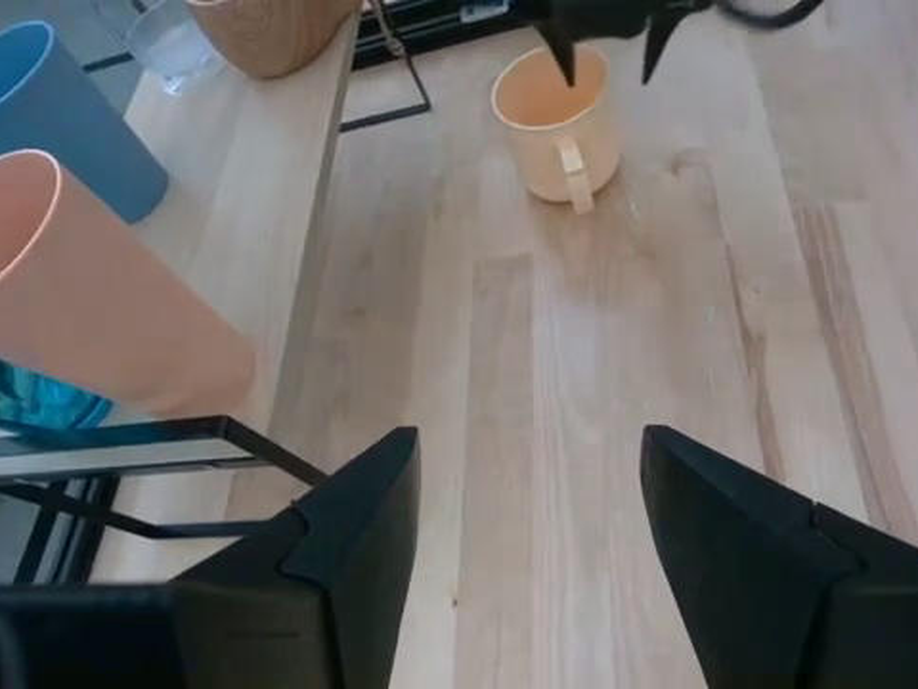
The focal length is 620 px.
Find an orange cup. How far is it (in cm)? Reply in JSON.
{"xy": [23, 274], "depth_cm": 20.5}
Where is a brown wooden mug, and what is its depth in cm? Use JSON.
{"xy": [270, 35], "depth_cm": 40.9}
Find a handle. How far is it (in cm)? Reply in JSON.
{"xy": [572, 155], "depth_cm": 41.9}
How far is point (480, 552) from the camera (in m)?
0.391
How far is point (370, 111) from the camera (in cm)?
63.6
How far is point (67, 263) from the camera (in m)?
0.218
